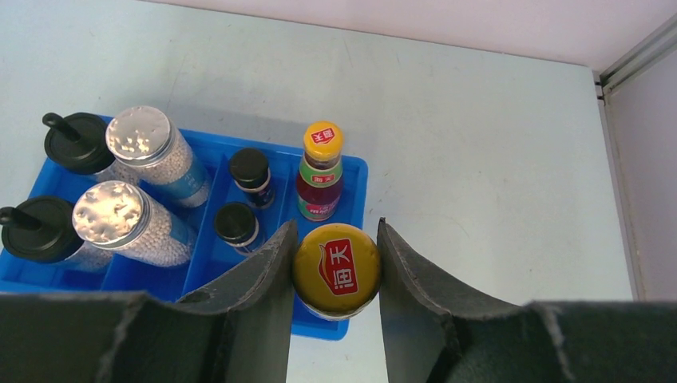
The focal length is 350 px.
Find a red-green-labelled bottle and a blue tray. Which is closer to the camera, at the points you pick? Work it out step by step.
Red-green-labelled bottle: at (320, 167), depth ≈ 30.2 cm
Blue tray: at (26, 277), depth ≈ 35.1 cm
Compare the depths: 30.2 < 35.1
Closer to the camera: red-green-labelled bottle
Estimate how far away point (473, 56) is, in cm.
57.4
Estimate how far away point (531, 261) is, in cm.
46.6
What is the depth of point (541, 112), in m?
0.549
